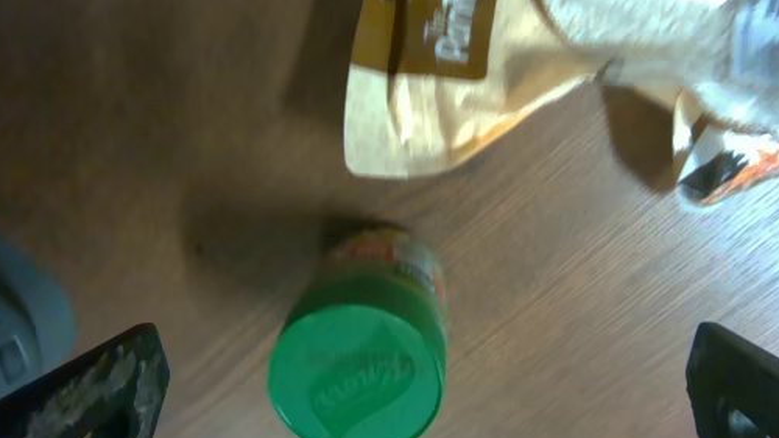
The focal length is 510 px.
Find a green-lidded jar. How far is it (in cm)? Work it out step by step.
Location: (360, 356)
Edge pixels: (279, 338), (446, 338)
Apparent span = 446 − 279 = 167 px
Physical span ≈ 6.1 cm
Depth = focal length × physical span / apparent span = 510 × 6.1 / 167 = 18.6 cm
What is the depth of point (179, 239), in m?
0.26
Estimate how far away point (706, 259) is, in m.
0.26
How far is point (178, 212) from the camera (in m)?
0.26
